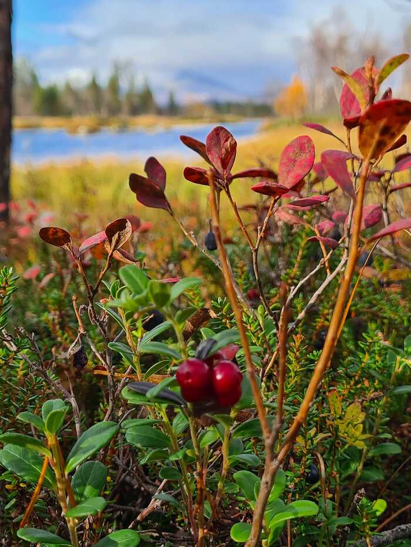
Comparing the red autumn leaf at (350, 98) and the green leaf at (91, 443), the smaller distance from the camera belongs to the green leaf.
Of the pair of red berry at (210, 380) and the dark red leaf at (296, 160), the camera is farther from the dark red leaf.
Along the camera's viewing axis, the point at (216, 375) is 6.7 inches out.
In camera coordinates, the point at (371, 138) has a depth of 6.9 inches.
A straight line from the dark red leaf at (296, 160) to the green leaf at (91, 443) would be 3.9 inches long.
The distance of the red autumn leaf at (350, 98) from the pair of red berry at (210, 380) is about 4.4 inches.
Seen from the camera, the point at (374, 119) lies at a depth of 6.8 inches.
